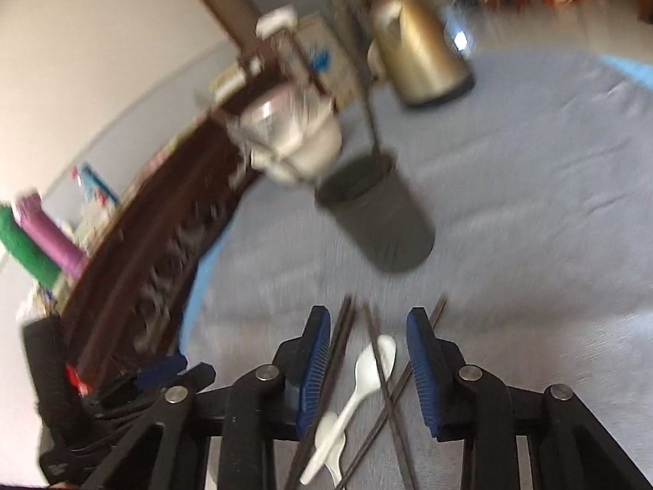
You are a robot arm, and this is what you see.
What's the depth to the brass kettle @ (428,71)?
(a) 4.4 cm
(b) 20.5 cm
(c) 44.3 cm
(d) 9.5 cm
(c)

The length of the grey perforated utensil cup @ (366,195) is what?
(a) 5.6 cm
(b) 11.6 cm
(b)

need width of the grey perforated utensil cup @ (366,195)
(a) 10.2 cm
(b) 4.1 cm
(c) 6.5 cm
(c)

